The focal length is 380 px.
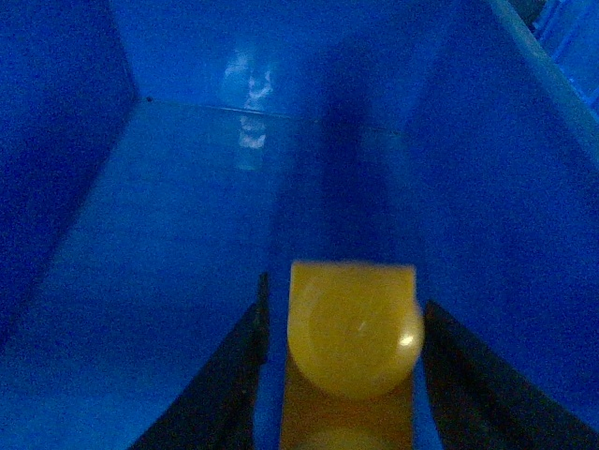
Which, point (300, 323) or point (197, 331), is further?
point (197, 331)

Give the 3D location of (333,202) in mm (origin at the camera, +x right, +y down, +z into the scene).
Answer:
(26, -28, 359)

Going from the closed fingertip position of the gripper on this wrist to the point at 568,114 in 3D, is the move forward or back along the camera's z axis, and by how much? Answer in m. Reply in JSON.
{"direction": "forward", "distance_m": 0.092}

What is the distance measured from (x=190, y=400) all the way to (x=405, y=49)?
0.378 m

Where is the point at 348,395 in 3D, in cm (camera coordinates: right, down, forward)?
(0.9, 3.5, 8.1)

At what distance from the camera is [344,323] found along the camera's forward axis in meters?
0.081

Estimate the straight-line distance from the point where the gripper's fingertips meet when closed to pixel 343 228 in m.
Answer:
0.246

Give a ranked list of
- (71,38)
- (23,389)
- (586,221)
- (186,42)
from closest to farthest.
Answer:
(586,221) < (23,389) < (71,38) < (186,42)

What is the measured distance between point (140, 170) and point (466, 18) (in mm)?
319

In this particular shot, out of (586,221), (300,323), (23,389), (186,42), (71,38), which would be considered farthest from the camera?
(186,42)

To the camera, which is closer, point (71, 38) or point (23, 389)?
point (23, 389)

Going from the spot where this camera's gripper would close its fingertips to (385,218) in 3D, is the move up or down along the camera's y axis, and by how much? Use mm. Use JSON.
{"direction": "up", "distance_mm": 35}

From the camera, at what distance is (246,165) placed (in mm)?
379

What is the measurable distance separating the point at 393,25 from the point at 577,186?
24.5 centimetres

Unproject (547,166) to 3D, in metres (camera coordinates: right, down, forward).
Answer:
(0.130, -0.035, 0.200)

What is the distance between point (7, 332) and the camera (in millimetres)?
256

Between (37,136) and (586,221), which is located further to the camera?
(37,136)

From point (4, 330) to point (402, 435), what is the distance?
28.8 cm

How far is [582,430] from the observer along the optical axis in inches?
2.39

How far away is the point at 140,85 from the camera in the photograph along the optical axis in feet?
1.328

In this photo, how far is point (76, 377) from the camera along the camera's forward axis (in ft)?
0.804

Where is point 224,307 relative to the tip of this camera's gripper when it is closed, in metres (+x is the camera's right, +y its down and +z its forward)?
(-0.072, 0.036, 0.188)

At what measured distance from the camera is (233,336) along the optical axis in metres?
0.080

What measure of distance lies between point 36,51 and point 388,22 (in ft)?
0.947

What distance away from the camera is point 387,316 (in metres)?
0.081

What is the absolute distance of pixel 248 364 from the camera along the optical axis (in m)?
0.077

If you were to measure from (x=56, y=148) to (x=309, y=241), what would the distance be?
215 millimetres
